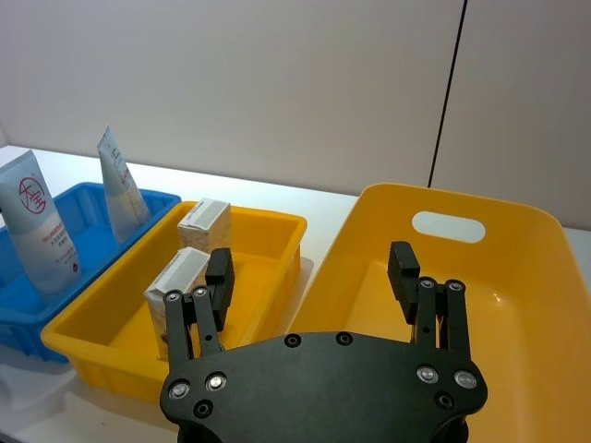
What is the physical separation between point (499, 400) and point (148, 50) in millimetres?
704

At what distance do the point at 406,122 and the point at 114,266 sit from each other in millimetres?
444

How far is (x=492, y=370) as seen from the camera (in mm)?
355

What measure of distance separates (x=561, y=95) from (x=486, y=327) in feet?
1.026

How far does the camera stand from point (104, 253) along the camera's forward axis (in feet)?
1.675

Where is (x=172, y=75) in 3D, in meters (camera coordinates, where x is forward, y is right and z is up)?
(0.641, -0.222, 0.258)

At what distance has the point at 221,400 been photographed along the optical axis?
10.3cm

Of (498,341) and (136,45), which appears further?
(136,45)

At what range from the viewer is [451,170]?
56.3 cm

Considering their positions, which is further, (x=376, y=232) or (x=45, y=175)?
(x=45, y=175)

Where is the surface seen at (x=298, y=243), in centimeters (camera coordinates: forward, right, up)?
(41.9, 0.2, -2.6)

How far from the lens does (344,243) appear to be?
368 mm

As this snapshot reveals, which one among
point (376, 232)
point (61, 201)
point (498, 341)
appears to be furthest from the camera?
point (61, 201)

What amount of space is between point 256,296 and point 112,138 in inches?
9.58

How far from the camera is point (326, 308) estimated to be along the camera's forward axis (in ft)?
1.106

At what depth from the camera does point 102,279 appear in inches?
14.24

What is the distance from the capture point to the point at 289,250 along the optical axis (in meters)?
0.402

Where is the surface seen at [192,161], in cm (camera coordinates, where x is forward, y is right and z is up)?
(72.9, -21.1, 11.8)

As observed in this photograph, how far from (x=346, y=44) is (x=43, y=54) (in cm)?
57.9

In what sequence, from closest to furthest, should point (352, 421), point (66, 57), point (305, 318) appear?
point (352, 421)
point (305, 318)
point (66, 57)

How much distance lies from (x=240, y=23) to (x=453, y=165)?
15.70 inches

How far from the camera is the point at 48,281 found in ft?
1.281

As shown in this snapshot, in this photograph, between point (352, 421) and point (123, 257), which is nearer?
point (352, 421)
